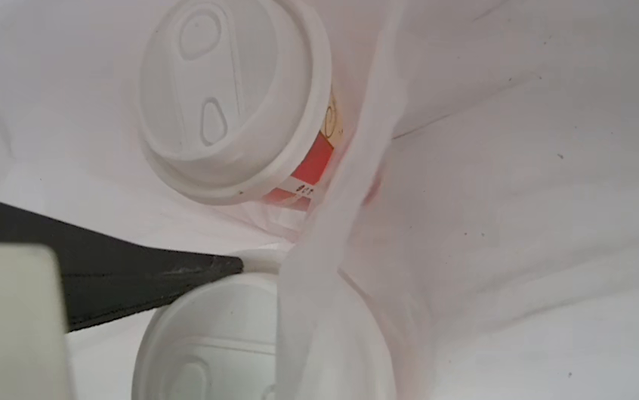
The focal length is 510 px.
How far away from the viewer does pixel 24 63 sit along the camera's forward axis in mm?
498

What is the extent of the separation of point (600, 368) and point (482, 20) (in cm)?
20.8

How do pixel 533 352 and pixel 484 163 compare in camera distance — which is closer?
pixel 533 352

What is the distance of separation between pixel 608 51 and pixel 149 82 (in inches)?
10.43

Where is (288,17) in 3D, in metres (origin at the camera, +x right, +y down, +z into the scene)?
(-0.012, -0.060, 0.188)

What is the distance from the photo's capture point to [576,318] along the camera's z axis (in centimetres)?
30.3

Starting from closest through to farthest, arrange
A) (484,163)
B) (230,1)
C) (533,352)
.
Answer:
(230,1) → (533,352) → (484,163)

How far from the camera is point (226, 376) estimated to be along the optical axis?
0.150 metres

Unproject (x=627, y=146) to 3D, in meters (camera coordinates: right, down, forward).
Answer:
(0.171, -0.026, 0.310)

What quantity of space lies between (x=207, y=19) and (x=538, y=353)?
9.91 inches

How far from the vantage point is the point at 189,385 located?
0.152m

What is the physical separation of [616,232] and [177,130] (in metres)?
0.251

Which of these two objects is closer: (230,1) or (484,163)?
(230,1)

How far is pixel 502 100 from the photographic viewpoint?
33.6 centimetres

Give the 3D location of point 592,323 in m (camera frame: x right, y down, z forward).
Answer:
(0.152, 0.066, 0.300)

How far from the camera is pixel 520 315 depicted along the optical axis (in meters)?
0.313

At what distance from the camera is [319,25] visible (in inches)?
7.59

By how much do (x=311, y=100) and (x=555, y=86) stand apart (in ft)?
0.661

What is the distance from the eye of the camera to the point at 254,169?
189 mm

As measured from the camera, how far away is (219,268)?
16.1 centimetres

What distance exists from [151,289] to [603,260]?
0.262 m

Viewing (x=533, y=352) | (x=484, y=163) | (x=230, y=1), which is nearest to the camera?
(x=230, y=1)
